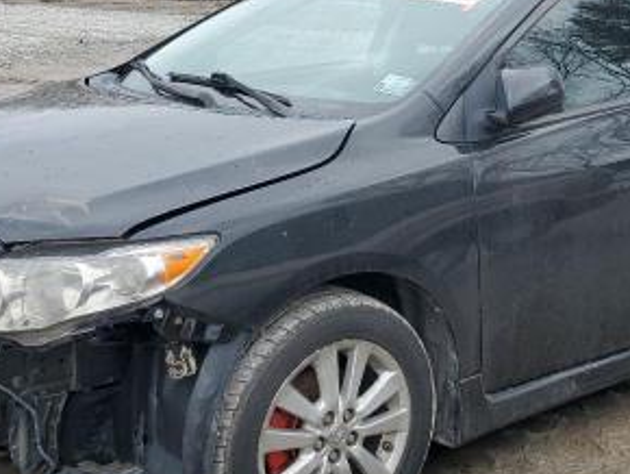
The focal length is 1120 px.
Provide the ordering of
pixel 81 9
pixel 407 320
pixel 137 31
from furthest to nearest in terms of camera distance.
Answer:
pixel 81 9
pixel 137 31
pixel 407 320

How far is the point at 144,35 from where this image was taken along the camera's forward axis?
20.7m

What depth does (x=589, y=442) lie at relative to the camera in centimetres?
377

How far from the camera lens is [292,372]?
283 centimetres

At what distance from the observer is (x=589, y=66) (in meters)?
3.62

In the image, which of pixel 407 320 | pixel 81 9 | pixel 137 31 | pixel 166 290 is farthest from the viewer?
pixel 81 9

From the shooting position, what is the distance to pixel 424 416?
10.3ft

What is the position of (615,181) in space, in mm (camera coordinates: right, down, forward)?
(949, -175, 3529)

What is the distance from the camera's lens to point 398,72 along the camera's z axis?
134 inches

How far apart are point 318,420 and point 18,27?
21.0 meters

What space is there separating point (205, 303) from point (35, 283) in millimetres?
396

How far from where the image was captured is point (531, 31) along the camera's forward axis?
347cm

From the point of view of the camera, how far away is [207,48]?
13.5 feet

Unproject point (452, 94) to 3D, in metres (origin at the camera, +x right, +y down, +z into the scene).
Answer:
(0.40, -0.41, 3.25)

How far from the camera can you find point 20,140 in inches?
127

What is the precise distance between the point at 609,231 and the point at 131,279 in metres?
1.63

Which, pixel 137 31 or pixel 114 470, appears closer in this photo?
pixel 114 470

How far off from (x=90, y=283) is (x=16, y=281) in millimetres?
173

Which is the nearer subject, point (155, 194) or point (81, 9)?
point (155, 194)

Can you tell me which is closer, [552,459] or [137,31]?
[552,459]

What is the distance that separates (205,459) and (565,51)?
1767 millimetres

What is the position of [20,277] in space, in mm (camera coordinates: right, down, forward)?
(-687, 94, 2625)

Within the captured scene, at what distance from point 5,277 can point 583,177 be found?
5.80 feet
